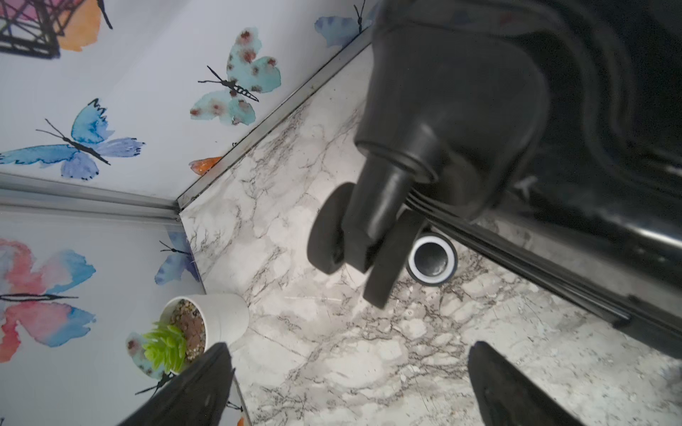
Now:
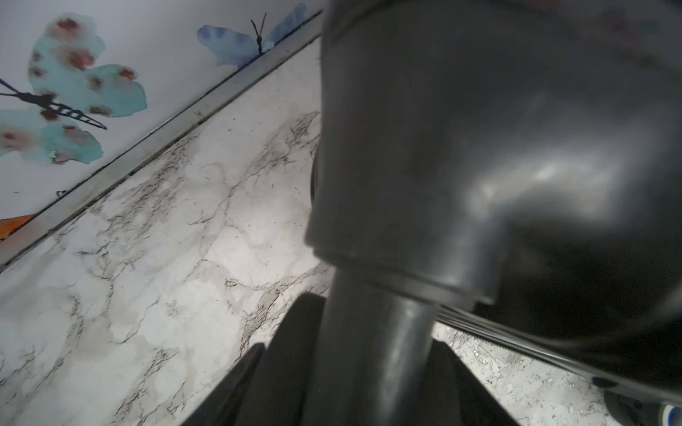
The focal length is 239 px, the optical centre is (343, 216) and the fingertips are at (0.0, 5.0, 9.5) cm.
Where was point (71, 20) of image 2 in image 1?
[247, 32]
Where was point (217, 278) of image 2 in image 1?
[312, 207]
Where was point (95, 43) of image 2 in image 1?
[257, 44]
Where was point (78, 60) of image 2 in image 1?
[248, 56]
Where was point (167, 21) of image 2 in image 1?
[296, 20]
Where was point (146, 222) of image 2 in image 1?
[275, 164]
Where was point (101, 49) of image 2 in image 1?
[259, 47]
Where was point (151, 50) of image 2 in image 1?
[286, 43]
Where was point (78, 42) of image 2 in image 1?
[249, 45]
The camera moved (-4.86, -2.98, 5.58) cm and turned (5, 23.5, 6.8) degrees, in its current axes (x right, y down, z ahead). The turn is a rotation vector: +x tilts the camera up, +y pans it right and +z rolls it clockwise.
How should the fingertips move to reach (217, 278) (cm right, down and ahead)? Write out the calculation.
In image 1: (312, 207)
Lens distortion: small, but non-square pixels can throw off triangulation
Estimated depth ≈ 24.7 cm
Right of the camera ≈ -13.1 cm
Down from the camera ≈ 6.1 cm
From the fingertips = (right, down, depth) - fingertips = (-13.1, 6.1, 24.7) - (0.0, 5.0, 9.5) = (-13.1, 1.1, 15.2) cm
Would closing now pinch that exact spot? no
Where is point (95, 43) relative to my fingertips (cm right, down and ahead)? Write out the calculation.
In image 1: (257, 44)
Lens distortion: small
With the camera's turn undone = (257, 44) rotated by (-5, -23.5, -6.8) degrees = (103, 49)
Disparity in x = 103 - 95 = 8 px, too small to triangulate
Estimated depth ≈ 17.5 cm
Right of the camera ≈ -18.2 cm
Down from the camera ≈ -11.9 cm
From the fingertips = (right, down, depth) - fingertips = (-18.2, -11.9, 17.5) - (0.0, 5.0, 9.5) = (-18.2, -16.9, 8.0) cm
Would closing now pinch that exact spot? no
